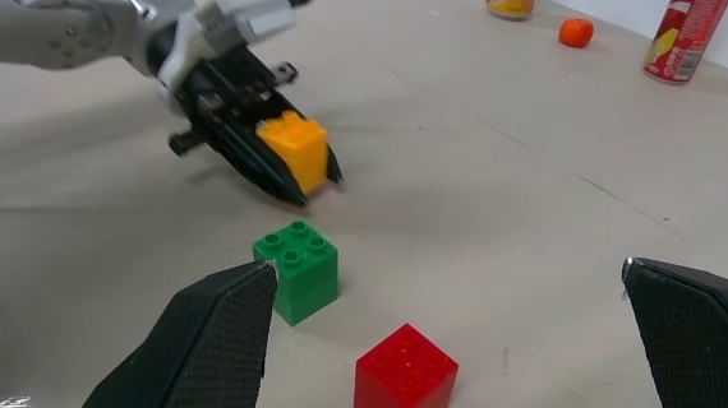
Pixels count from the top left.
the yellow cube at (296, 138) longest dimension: 0.045 m
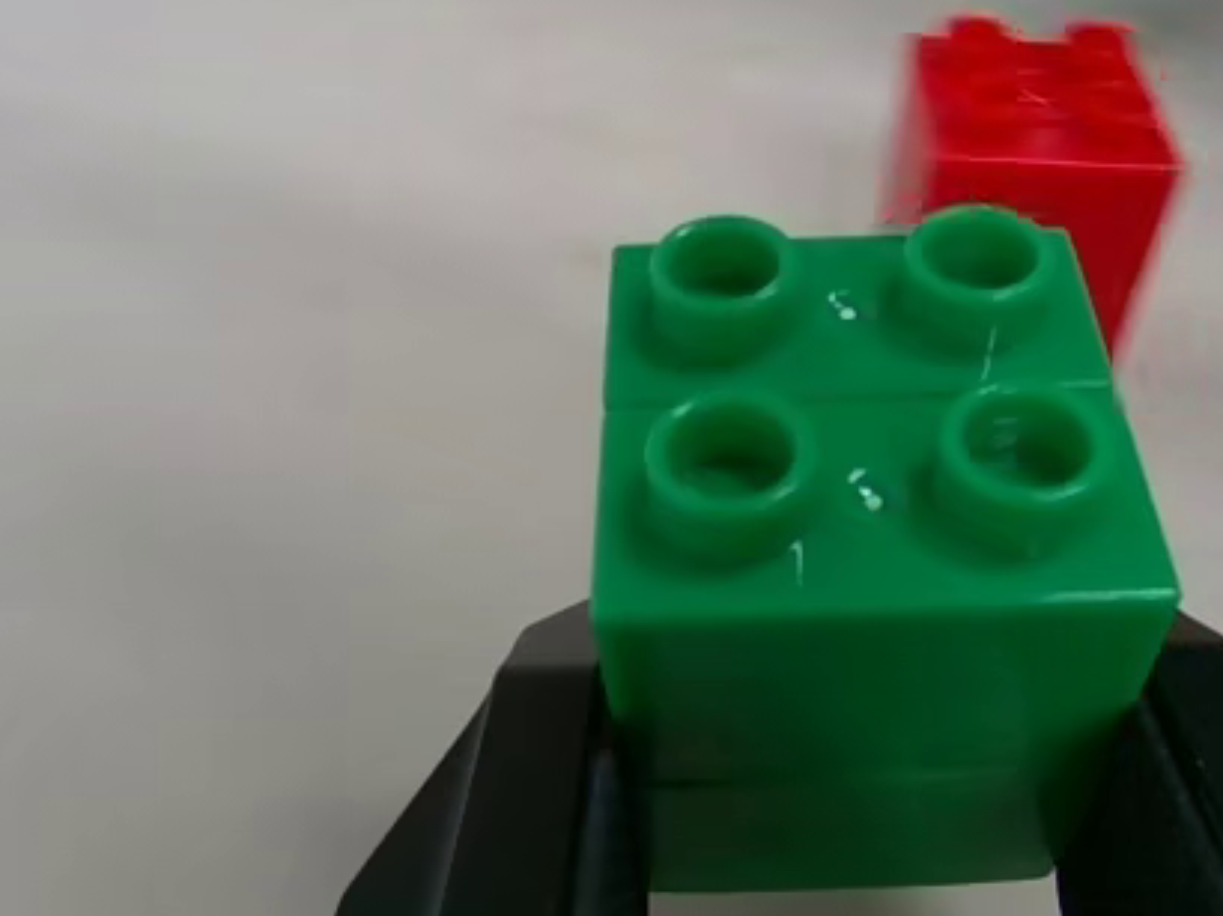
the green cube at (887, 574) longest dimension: 0.047 m
